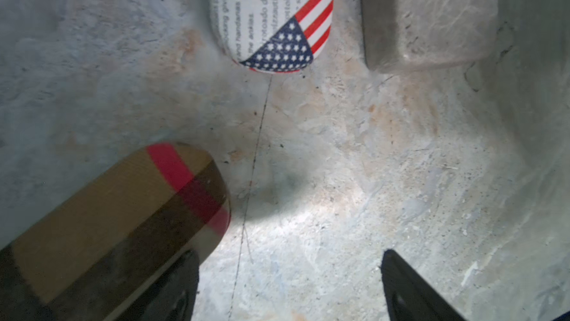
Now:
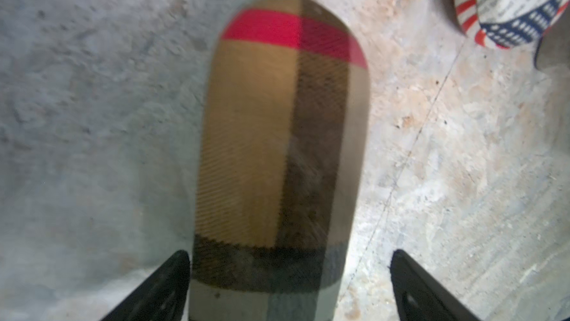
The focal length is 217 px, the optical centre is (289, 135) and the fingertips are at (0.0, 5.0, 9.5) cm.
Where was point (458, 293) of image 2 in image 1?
[377, 311]
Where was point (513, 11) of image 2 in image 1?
[246, 49]
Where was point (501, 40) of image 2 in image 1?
[270, 69]
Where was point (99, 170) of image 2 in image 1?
out of view
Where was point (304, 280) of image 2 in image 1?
out of view
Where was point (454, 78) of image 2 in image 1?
[274, 104]
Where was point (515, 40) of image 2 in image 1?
[280, 67]
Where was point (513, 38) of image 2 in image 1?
[274, 67]
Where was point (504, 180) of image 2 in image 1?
[385, 183]
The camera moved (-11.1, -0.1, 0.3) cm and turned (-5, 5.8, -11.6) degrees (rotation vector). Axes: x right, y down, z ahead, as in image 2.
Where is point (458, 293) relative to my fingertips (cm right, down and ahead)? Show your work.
Match in image 1: (377, 311)
Lens distortion: small
Without the rotation = (377, 311) rotated by (5, -5.8, 11.6) degrees = (316, 288)
Parallax in x = 316 - 458 = -142 px
Pixels from centre = 316 - 289 = 27 px
Depth = (focal length * move right - pixels from centre * move ahead) / parallax = (217 * (-11.1) - 27 * 0.3) / (-142) = (-2408.7 - 8.1) / (-142) = -2416.8 / (-142) = 17.0 cm
Right of the camera: about 13.3 cm
Down from the camera: about 11.6 cm
From the fingertips = (right, down, depth) - fingertips = (13.3, 11.6, 17.0) - (0.0, 5.0, 9.5) = (13.3, 6.6, 7.5) cm
Between the fingers? no
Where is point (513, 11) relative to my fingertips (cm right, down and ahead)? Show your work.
Match in image 1: (246, 49)
Lens distortion: small
Without the rotation = (246, 49) rotated by (5, -5.8, 11.6) degrees = (242, 14)
Parallax in x = 242 - 513 = -271 px
Pixels from centre = 242 - 289 = -47 px
Depth = (focal length * move right - pixels from centre * move ahead) / parallax = (217 * (-11.1) - (-47) * 0.3) / (-271) = (-2408.7 - (-14.1)) / (-271) = -2394.6 / (-271) = 8.8 cm
Right of the camera: about 9.1 cm
Down from the camera: about -4.7 cm
From the fingertips = (right, down, depth) - fingertips = (9.1, -4.7, 8.8) - (0.0, 5.0, 9.5) = (9.1, -9.7, -0.7) cm
Between the fingers? no
